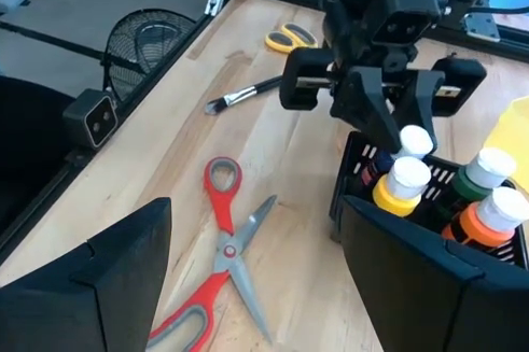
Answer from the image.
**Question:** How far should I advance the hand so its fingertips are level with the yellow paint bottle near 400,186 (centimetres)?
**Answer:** It's 13.7 cm.

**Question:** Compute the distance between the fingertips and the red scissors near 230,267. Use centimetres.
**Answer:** Close to 20.4 cm.

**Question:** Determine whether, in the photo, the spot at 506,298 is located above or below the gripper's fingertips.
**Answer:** In the photo, the spot at 506,298 is below the gripper's fingertips.

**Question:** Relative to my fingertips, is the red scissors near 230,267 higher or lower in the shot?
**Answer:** The red scissors near 230,267 is lower in the shot.

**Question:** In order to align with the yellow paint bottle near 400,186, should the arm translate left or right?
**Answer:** I'm going with right.

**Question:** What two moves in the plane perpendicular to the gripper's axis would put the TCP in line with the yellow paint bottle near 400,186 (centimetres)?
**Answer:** Shift 11.5 cm right and 5.5 cm down.

